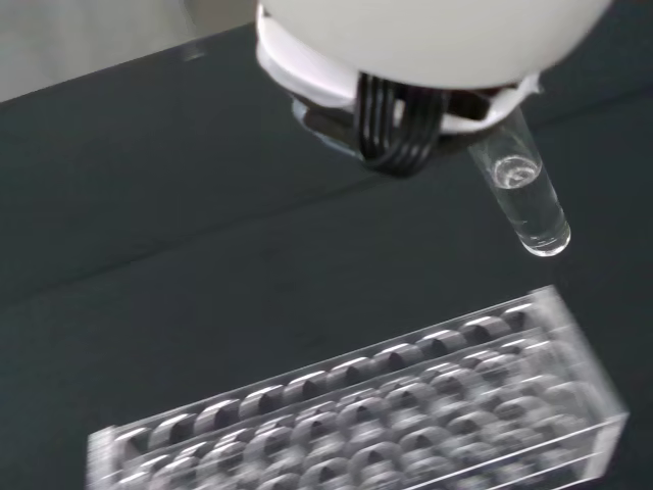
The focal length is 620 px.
The range from the camera to the spot at pixel (219, 174) is 569 millimetres.
The vector from the spot at pixel (219, 174) to the spot at pixel (586, 55) has a length of 362 millimetres.
The z-distance from the camera to the spot at pixel (207, 21) is 1078 millimetres.
The spot at pixel (211, 74) has a depth from the camera of 685 millimetres.
The distance from the spot at pixel (544, 95) to the spot at pixel (211, 74) is 347 millimetres.
